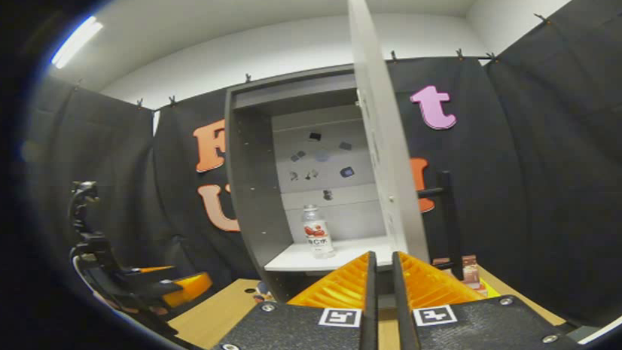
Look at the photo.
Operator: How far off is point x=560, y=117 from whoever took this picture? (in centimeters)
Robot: Looks like 46.4 cm.
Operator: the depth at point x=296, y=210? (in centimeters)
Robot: The camera is 91.8 cm from point x=296, y=210.
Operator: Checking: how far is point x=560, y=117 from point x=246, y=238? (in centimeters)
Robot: I get 133.7 cm.
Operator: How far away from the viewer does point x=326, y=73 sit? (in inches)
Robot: Depth: 21.4 in.
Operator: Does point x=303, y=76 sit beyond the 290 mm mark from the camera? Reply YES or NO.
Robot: YES
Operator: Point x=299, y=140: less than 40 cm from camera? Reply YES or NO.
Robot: NO
